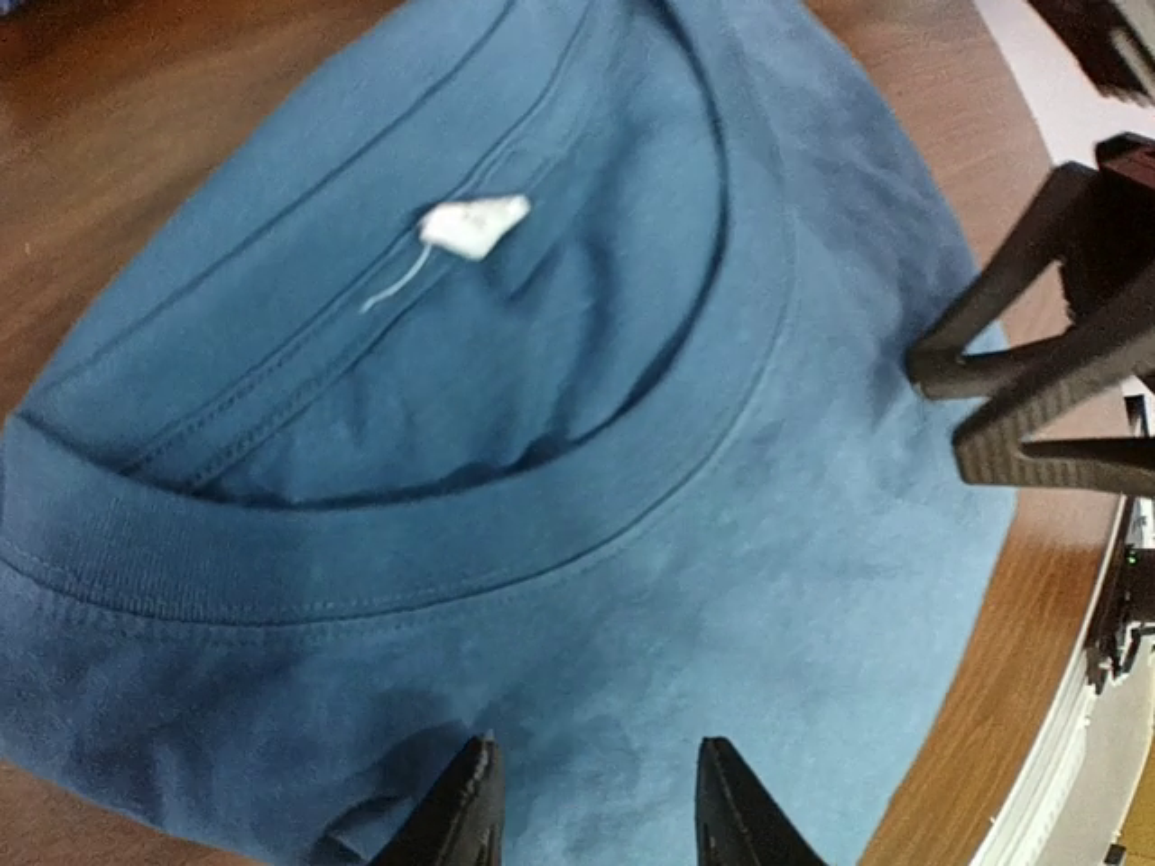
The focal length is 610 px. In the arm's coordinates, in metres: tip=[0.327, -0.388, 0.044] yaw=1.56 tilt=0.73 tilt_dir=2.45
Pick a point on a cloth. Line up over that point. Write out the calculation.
Cloth: at (596, 803)
Where the gripper would land: (554, 736)
Gap right in the image ~ 0.008 m
Gap up in the image ~ -0.016 m
Image right, in the arm's axes = (cos(yaw), sin(yaw)) = (cos(1.56), sin(1.56)) = (0.011, 1.000)
Image up, in the arm's axes = (-sin(yaw), cos(yaw)) = (-1.000, 0.011)
Move = gap right * image right + gap up * image up = 0.008 * (0.011, 1.000) + (-0.016) * (-1.000, 0.011) = (0.016, 0.008) m
Goal = tip + move = (0.327, -0.388) + (0.016, 0.008) = (0.343, -0.380) m
Distance to move = sqrt(0.016**2 + 0.008**2) = 0.018 m
Already lined up (within 0.02 m)? 0.018 < 0.02, so yes
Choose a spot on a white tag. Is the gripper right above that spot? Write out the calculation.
White tag: at (475, 224)
Where the gripper would land: (554, 736)
Gap right in the image ~ -0.020 m
Gap up in the image ~ 0.096 m
Image right, in the arm's axes = (cos(yaw), sin(yaw)) = (cos(1.56), sin(1.56)) = (0.011, 1.000)
Image up, in the arm's axes = (-sin(yaw), cos(yaw)) = (-1.000, 0.011)
Move = gap right * image right + gap up * image up = -0.020 * (0.011, 1.000) + 0.096 * (-1.000, 0.011) = (-0.096, -0.019) m
Goal = tip + move = (0.327, -0.388) + (-0.096, -0.019) = (0.231, -0.407) m
Distance to move = sqrt((-0.096)**2 + (-0.019)**2) = 0.098 m
Lined up (within 0.02 m)? 0.098 >= 0.02, so no
